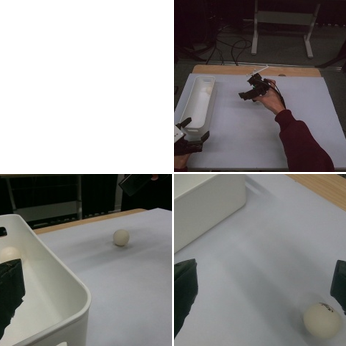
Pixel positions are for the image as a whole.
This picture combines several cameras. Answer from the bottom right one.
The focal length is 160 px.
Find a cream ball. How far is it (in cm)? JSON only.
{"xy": [322, 320], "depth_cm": 17.5}
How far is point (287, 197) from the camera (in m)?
0.312
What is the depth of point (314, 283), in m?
0.232
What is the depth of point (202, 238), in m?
0.288
